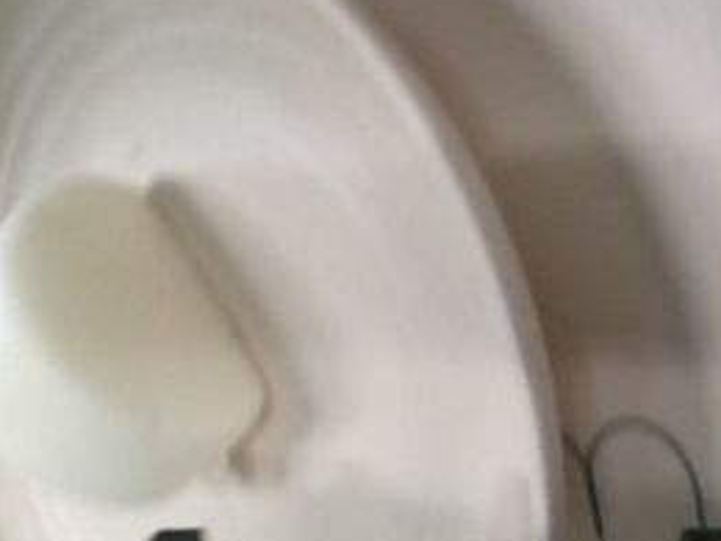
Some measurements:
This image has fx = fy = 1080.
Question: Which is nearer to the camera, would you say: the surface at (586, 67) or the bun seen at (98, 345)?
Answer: the surface at (586, 67)

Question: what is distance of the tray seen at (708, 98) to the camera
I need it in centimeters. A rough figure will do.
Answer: around 15 centimetres

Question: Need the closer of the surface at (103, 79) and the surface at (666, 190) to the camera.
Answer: the surface at (666, 190)

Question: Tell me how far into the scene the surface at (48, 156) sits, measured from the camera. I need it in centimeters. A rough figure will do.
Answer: around 26 centimetres

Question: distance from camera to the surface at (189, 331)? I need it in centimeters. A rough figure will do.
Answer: around 22 centimetres

